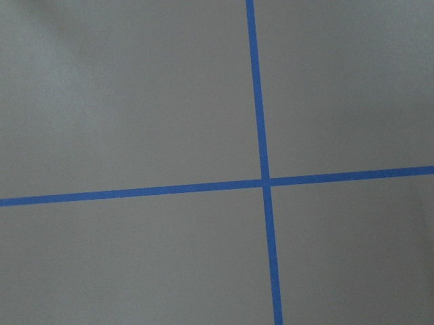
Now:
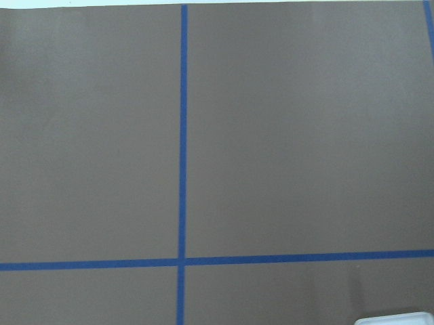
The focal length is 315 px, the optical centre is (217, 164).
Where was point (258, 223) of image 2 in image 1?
[350, 137]
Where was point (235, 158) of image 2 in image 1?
[318, 66]
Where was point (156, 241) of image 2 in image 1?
[236, 162]
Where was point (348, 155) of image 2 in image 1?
out of view
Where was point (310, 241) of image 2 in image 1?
[412, 153]
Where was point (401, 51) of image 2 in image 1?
out of view
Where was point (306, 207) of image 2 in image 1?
[404, 115]
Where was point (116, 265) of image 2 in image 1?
[196, 190]
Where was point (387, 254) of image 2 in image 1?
out of view
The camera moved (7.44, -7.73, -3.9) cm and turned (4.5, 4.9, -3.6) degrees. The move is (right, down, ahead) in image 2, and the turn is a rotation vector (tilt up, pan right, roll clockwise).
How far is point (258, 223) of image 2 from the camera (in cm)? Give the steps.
In image 1: (350, 137)
Lens distortion: small
With the camera's turn undone = (350, 137) rotated by (-4.5, -4.9, 3.6) degrees = (320, 170)
Disparity in x = 320 - 258 = 62 px
Pixels from centre = 320 - 217 = 103 px
Depth = (focal length · move right - pixels from centre · move ahead) / disparity = (315 · 7.44 - 103 · (-3.9)) / 62 = (2343.6 - (-401.7)) / 62 = 2745.3 / 62 = 44.3 cm
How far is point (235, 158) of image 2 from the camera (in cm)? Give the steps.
In image 1: (318, 66)
Lens distortion: small
With the camera's turn undone = (318, 66) rotated by (-4.5, -4.9, 3.6) degrees = (292, 100)
Disparity in y = 100 - 158 = -58 px
Pixels from centre = 100 - 164 = -64 px
Depth = (focal length · move down - pixels from centre · move ahead) / disparity = (315 · (-7.73) - (-64) · (-3.9)) / (-58) = (-2434.95 - 249.6) / (-58) = -2684.55 / (-58) = 46.3 cm
